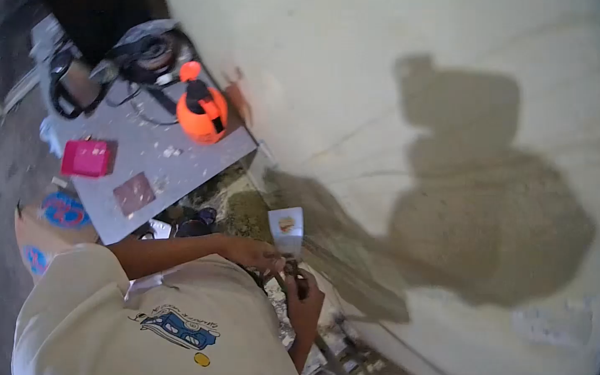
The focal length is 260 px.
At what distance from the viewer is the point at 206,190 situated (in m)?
1.34

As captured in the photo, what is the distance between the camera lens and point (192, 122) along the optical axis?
1.997 feet

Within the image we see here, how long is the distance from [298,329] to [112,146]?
0.74 m

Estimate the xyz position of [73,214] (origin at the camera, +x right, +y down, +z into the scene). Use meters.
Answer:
(-0.807, 0.119, 0.662)

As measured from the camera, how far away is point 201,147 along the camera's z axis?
2.467 feet

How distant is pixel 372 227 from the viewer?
48.5cm

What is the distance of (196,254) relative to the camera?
1.292 ft

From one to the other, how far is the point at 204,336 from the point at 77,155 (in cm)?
81.9

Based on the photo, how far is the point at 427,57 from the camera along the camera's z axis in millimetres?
191

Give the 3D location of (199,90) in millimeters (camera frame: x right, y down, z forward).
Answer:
(-210, -207, 493)

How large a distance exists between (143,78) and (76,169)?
1.289 feet

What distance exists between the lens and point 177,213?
47.75 inches

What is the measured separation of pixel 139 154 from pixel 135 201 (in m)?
0.15

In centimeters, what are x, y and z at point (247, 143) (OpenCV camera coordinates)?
(-16.8, -13.9, 80.2)

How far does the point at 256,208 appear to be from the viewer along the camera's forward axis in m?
1.41

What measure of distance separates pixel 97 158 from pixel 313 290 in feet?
2.43

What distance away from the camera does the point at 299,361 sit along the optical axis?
1.358 feet
